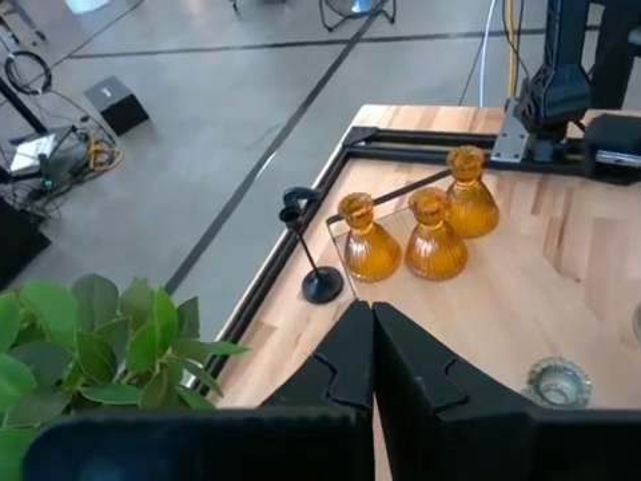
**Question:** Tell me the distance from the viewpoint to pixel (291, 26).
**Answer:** About 379.6 cm.

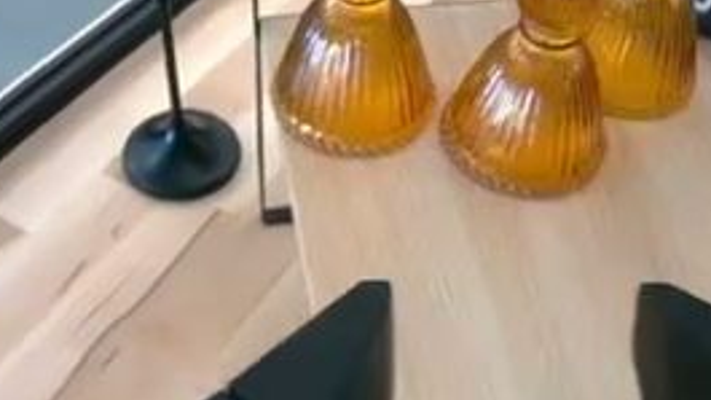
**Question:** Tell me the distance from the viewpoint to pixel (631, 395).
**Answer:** About 28.8 cm.

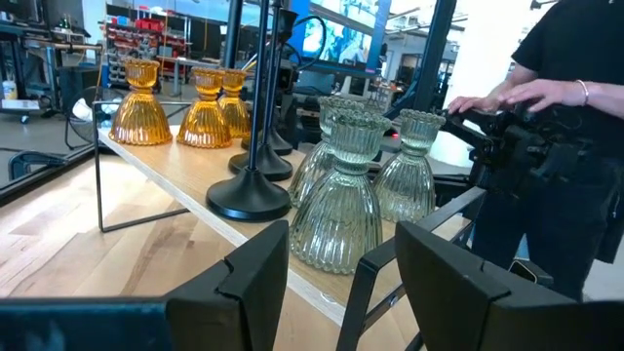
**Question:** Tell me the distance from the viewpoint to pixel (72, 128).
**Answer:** About 278.3 cm.

